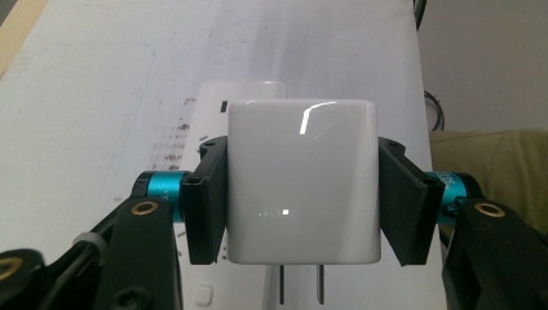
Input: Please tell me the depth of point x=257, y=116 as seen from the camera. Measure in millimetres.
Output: Point x=257, y=116 sits about 91 millimetres away.
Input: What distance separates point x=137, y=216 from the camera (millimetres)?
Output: 67 millimetres or so.
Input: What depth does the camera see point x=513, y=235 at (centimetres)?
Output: Close to 6.2 centimetres.
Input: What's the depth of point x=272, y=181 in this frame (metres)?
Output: It's 0.089 metres away.
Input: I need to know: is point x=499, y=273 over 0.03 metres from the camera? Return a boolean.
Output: true
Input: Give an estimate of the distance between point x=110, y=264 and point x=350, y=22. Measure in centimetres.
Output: Roughly 33.9 centimetres.
